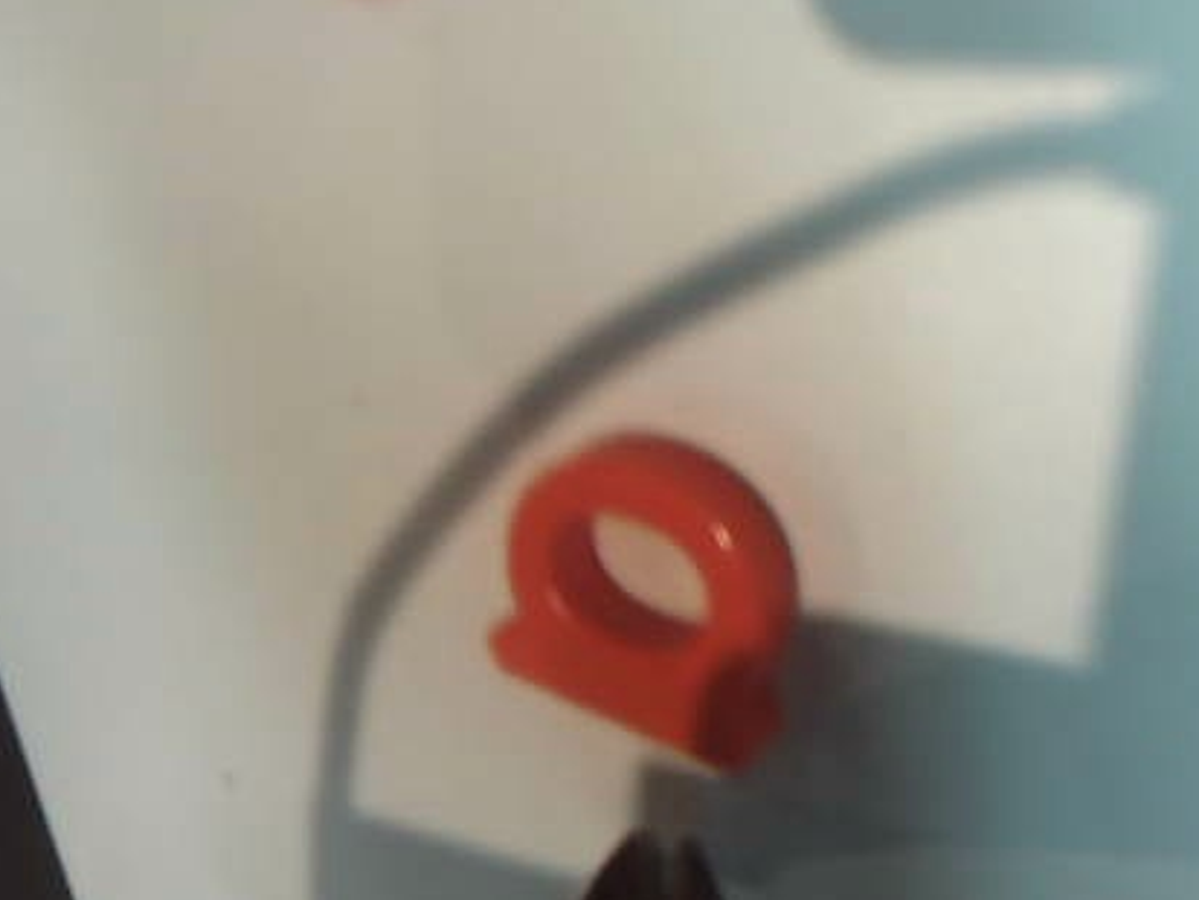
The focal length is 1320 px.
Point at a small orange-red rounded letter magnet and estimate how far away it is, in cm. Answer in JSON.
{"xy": [686, 680], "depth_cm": 10.0}
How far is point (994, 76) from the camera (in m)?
0.084
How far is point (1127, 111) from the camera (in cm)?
8.1
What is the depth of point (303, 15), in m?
0.105
